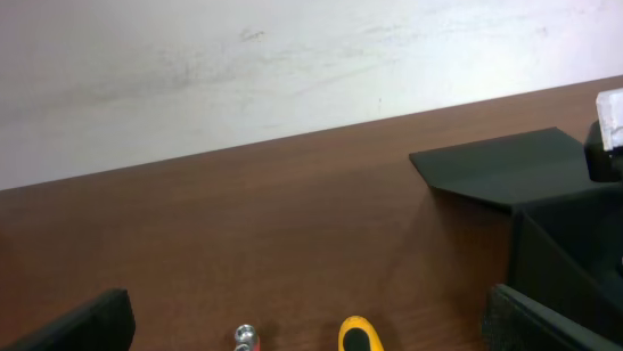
Prompt: Give the 3D distance separating pixel 391,87 and pixel 608,258. (Unit: centimetres)
Response: ~40.0 cm

Prompt: Give the 3D distance separating pixel 330,10 and pixel 410,71. (Unit: centimetres)
Response: ~16.0 cm

Prompt: Give the 3D distance separating pixel 178,256 and pixel 480,50. (Unit: centimetres)
Response: ~54.0 cm

Prompt: Checking: how far is pixel 178,256 from my camera right now? (Unit: centimetres)
Response: ~39.7 cm

